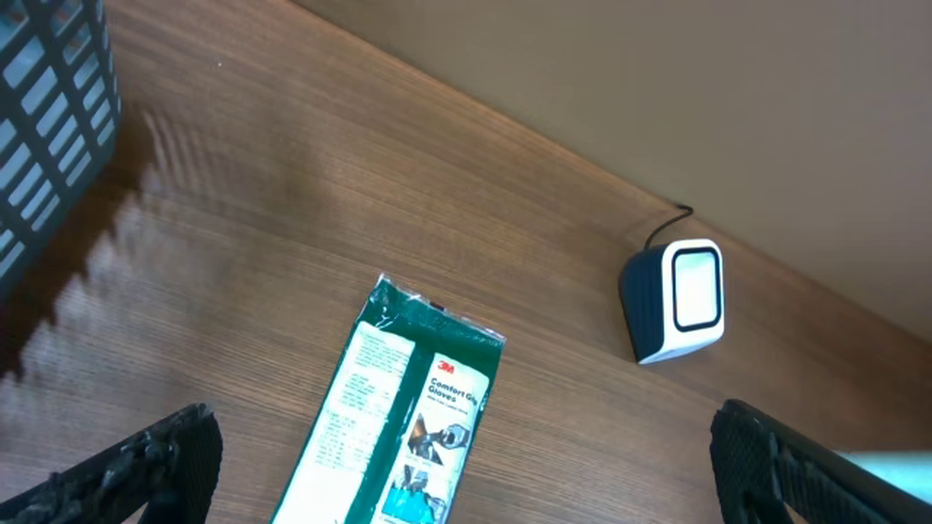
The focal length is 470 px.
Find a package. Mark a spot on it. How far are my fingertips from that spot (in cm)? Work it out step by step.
Where the fingertips would meet: at (462, 430), depth ≈ 9.5 cm
Package: at (376, 473), depth ≈ 37.0 cm
Ahead = object depth - fingertip depth = 37.0 - 9.5 = 27.5 cm
Right of the fingertips ≈ -7.1 cm
Down from the fingertips ≈ 13.2 cm
Distance = √(ahead² + right² + down²) = √(27.5² + (-7.1)² + 13.2²) = 31.3 cm
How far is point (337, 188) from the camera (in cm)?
44.8
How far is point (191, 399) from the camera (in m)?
0.347
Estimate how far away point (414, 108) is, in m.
0.515
